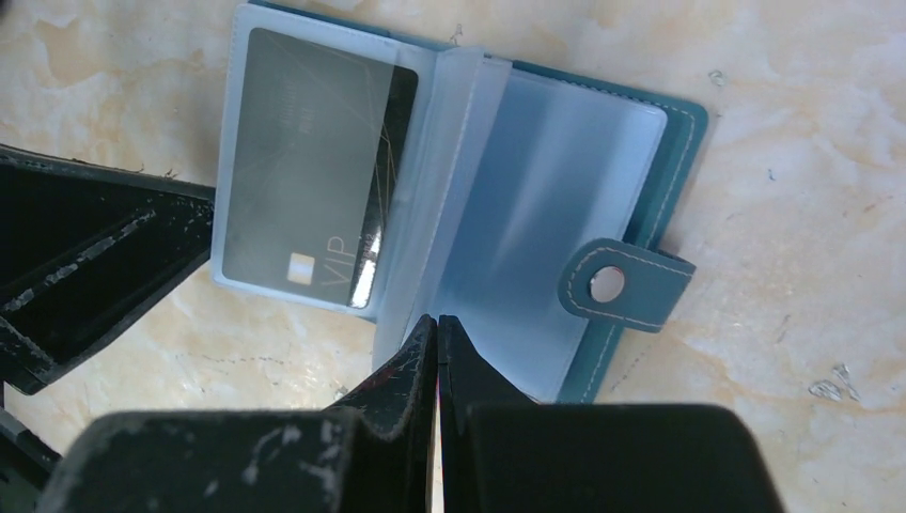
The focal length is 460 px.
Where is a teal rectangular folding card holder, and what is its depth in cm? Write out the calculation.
Location: (451, 181)
Edge pixels: (220, 163), (682, 260)
Apparent size = √((682 − 220)² + (260 − 163)²) = 472 px
Real size ≈ 15.2 cm
Distance from the camera = focal length × real size / apparent size = 460 × 15.2 / 472 = 14.8 cm
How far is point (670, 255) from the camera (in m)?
0.139
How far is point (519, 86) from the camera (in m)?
0.141
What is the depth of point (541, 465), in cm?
3.1
